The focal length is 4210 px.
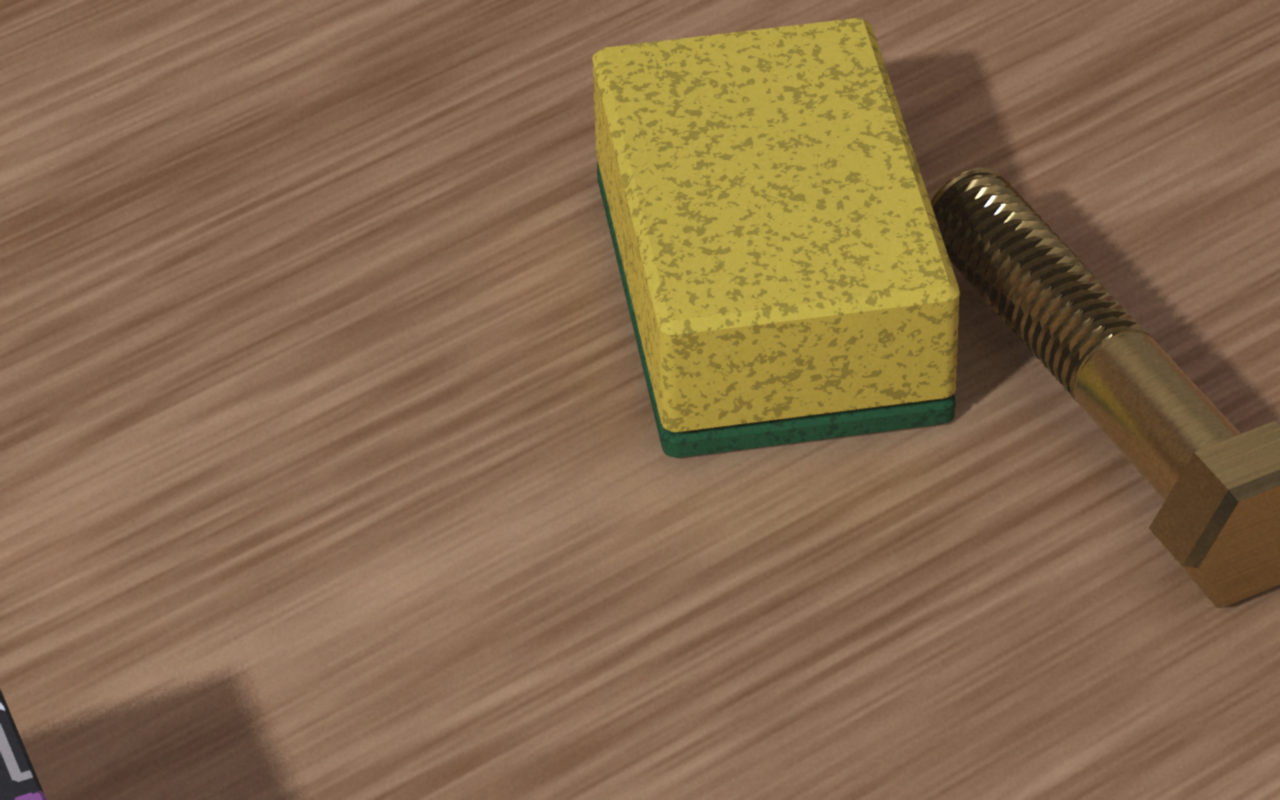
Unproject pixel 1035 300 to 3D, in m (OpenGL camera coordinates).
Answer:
(0.079, 0.020, -0.836)

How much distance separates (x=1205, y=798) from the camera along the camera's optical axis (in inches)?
30.12

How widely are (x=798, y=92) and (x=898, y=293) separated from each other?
0.065 metres

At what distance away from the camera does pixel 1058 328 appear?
829 mm

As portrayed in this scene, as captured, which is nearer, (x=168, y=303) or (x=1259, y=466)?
(x=1259, y=466)

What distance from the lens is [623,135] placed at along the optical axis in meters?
0.854

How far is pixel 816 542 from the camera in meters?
0.816

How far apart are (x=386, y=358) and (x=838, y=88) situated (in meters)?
0.108

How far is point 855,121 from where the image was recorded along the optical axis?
0.855 metres

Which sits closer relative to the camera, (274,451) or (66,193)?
(274,451)

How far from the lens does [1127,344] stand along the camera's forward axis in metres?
0.819

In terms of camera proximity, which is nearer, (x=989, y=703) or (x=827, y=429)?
(x=989, y=703)

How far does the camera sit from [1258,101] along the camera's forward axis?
914mm

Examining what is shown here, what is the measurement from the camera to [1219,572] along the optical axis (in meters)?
0.790

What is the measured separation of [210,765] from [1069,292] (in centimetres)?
19.4

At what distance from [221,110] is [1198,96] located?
0.213 m

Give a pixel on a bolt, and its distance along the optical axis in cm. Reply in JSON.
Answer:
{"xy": [1124, 388], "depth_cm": 81.2}

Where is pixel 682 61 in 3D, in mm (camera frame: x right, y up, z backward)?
(9, 70, -871)
